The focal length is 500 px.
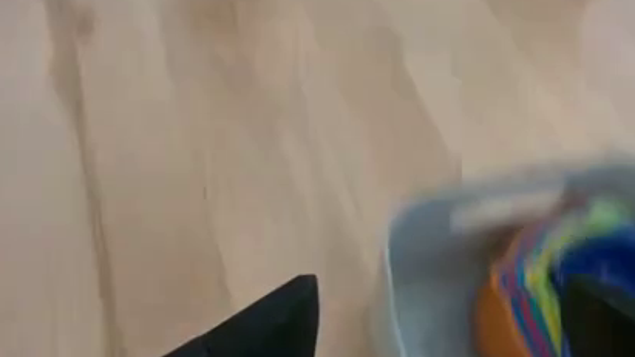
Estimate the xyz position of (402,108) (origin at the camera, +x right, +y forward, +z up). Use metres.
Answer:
(0.052, 0.302, 0.042)

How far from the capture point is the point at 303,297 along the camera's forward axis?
9.2 cm

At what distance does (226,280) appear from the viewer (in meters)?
0.233

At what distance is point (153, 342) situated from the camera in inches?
8.48

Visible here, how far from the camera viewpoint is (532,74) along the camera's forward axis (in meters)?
0.333

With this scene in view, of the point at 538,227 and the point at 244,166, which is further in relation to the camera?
the point at 244,166

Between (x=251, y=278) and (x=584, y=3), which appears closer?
(x=251, y=278)

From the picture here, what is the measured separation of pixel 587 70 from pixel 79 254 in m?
0.338

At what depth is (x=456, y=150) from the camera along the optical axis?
0.947 feet

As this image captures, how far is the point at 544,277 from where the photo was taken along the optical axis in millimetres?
169

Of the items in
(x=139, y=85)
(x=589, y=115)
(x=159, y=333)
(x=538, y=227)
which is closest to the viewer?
(x=538, y=227)

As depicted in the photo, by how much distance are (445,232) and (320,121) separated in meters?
0.120

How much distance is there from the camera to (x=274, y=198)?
0.259m

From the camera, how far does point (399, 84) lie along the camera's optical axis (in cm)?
31.3

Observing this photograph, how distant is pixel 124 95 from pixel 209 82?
0.044 metres

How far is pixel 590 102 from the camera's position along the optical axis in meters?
0.325

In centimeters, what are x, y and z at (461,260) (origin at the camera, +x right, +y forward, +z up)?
(6.7, 22.4, -3.8)

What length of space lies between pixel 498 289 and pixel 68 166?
0.207 m

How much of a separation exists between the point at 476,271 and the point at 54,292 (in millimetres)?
189

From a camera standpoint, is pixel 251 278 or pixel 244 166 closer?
pixel 251 278

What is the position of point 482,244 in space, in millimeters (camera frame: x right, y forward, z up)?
(75, 217, -30)

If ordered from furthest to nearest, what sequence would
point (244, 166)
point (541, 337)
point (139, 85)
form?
point (139, 85), point (244, 166), point (541, 337)

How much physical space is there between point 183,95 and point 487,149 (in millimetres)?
177
